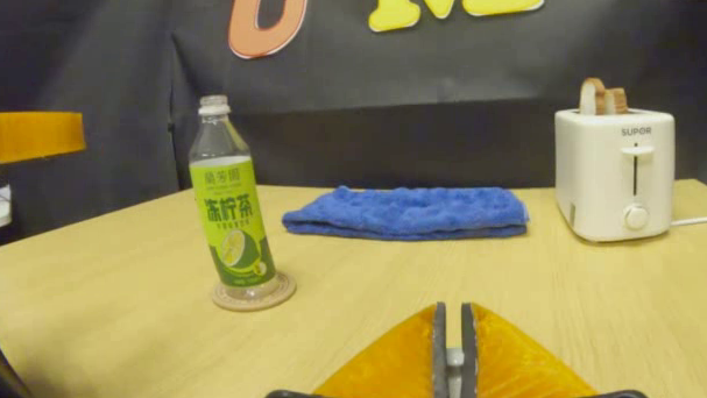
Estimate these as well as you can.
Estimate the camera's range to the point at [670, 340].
18.4 centimetres, roughly.
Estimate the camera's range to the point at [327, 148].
78.6 centimetres, roughly.
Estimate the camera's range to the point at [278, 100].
82.2 centimetres, roughly.
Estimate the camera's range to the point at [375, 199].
58.7 centimetres, roughly.
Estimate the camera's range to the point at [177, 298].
37.3 centimetres, roughly.
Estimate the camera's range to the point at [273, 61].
82.1 centimetres, roughly.
